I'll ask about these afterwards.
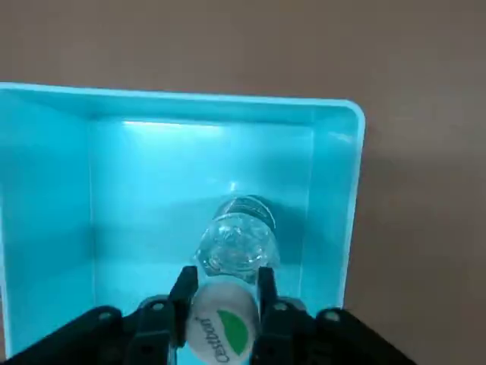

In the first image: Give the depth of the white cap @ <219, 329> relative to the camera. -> 12.1 centimeters
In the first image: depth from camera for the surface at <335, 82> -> 27.2 centimeters
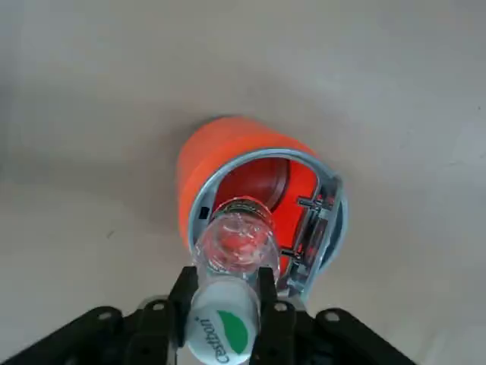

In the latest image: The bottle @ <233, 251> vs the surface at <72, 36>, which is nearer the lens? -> The bottle @ <233, 251>
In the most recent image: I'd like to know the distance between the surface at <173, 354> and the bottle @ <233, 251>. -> 8.0 centimeters
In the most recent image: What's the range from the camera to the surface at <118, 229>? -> 46.6 centimeters
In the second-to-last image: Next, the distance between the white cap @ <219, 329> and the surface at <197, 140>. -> 19.7 centimeters
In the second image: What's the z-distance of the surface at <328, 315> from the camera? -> 10.2 centimeters
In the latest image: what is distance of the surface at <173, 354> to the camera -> 10.6 centimeters
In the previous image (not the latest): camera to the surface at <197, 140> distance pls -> 28.5 centimeters
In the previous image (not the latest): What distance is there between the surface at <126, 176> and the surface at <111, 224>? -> 5.3 centimeters
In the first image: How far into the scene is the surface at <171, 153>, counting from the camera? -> 28.8 centimeters
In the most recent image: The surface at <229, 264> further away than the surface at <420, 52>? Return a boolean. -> False
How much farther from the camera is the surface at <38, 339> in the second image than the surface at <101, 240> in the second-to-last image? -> 19.4 centimeters
